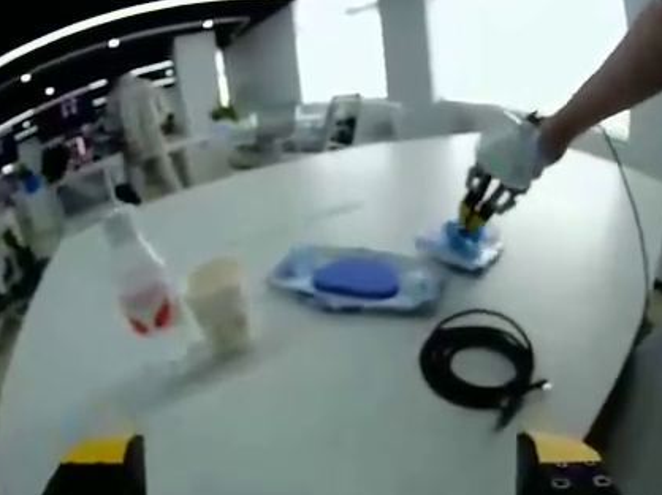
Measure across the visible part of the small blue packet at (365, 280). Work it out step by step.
Real size ≈ 21.9 cm
Edge pixels: (270, 274), (442, 285)
Apparent size = √((442 - 270)² + (285 - 274)²) = 172 px
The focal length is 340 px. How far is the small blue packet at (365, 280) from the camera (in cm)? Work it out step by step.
Depth = focal length × real size / apparent size = 340 × 21.9 / 172 = 43.3 cm
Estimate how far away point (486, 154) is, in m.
0.307
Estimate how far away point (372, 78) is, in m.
3.068
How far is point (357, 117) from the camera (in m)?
2.296
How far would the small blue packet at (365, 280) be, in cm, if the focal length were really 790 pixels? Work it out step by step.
Depth = focal length × real size / apparent size = 790 × 21.9 / 172 = 100.6 cm
